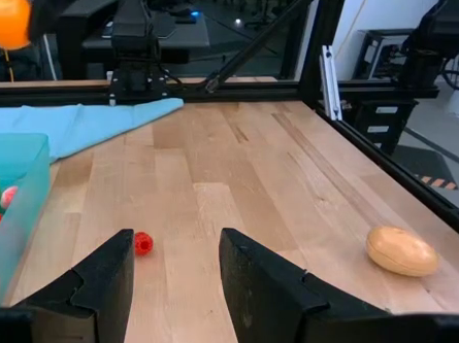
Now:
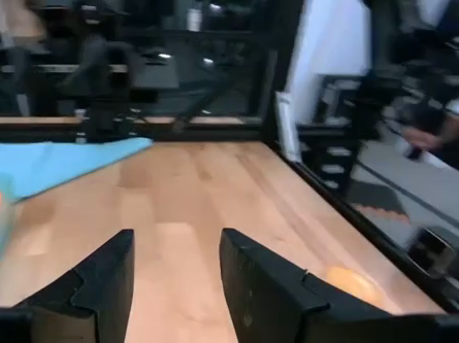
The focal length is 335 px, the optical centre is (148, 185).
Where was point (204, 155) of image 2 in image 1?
[239, 114]
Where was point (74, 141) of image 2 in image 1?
[105, 103]
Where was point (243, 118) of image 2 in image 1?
[281, 76]
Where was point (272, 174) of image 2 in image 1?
[313, 134]
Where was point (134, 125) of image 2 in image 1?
[166, 85]
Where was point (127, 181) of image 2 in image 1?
[160, 142]
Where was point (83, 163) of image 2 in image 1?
[114, 124]
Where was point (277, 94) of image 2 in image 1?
[318, 46]
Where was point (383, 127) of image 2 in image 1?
[441, 82]
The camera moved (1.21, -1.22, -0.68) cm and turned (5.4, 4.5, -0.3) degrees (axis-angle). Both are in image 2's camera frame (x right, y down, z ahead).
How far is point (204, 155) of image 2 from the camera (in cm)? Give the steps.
Match in image 1: (239, 114)
Lens distortion: small
With the camera's turn undone = (239, 114) rotated by (-5.4, -4.5, 0.3) degrees = (210, 148)
Shift in y = 148 − 155 = -7 px, too small to triangulate
Depth ≈ 67.6 cm
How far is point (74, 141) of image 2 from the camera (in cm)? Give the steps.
Match in image 1: (105, 103)
Lens distortion: small
With the camera's turn undone = (105, 103) rotated by (-5.4, -4.5, 0.3) degrees = (79, 135)
Shift in y = 135 − 141 = -6 px, too small to triangulate
Depth ≈ 70.6 cm
